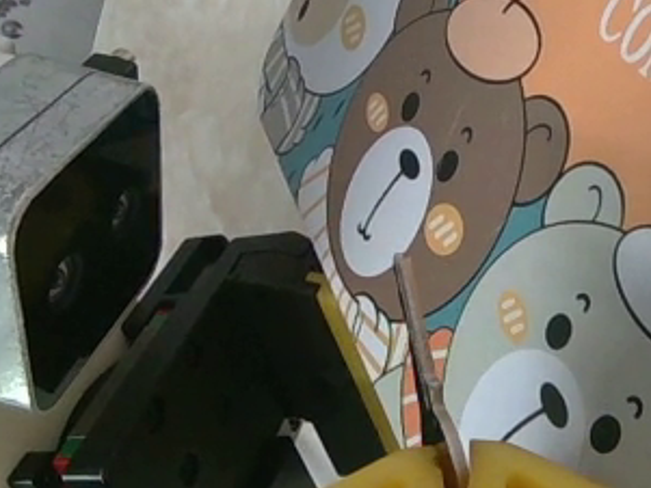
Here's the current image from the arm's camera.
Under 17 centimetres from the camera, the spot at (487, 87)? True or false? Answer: True.
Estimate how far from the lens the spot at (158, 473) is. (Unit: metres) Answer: 0.165 metres.
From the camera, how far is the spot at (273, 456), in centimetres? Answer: 19.9 centimetres.
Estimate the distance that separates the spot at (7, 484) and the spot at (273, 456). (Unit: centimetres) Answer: 5.6 centimetres.
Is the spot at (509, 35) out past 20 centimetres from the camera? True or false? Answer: False.
